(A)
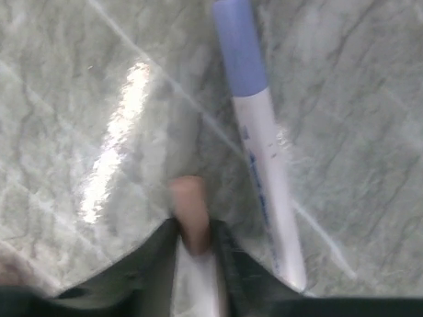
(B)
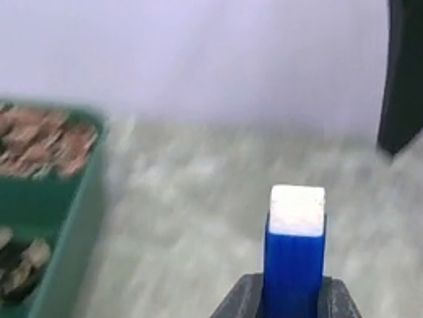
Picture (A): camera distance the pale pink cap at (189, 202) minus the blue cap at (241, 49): 23 millimetres
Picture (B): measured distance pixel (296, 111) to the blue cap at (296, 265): 538 millimetres
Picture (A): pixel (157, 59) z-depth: 128 millimetres
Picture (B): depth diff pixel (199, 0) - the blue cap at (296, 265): 466 millimetres
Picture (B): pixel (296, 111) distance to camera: 661 millimetres
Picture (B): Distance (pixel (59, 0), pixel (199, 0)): 128 millimetres
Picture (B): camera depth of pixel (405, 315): 473 millimetres
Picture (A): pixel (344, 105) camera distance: 132 millimetres
